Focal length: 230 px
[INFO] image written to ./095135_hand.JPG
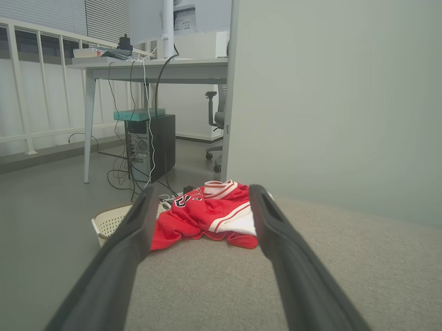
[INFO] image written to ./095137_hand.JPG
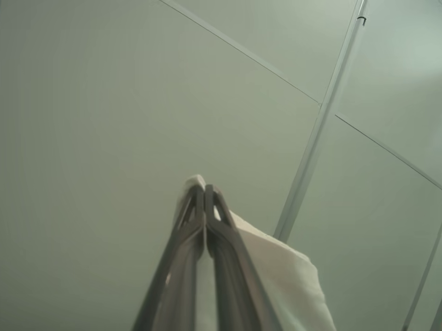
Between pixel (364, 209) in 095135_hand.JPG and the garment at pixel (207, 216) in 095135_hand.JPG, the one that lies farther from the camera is pixel (364, 209) in 095135_hand.JPG.
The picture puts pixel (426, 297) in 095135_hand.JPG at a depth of 289 mm.
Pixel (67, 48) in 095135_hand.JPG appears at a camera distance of 2069 mm.
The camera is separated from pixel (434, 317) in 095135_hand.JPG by 261 mm.
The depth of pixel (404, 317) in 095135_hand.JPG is 261 mm.
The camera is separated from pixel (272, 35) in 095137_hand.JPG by 612 mm.
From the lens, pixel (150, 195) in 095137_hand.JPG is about 517 mm away.
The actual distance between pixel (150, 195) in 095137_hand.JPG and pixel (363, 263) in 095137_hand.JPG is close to 745 mm.
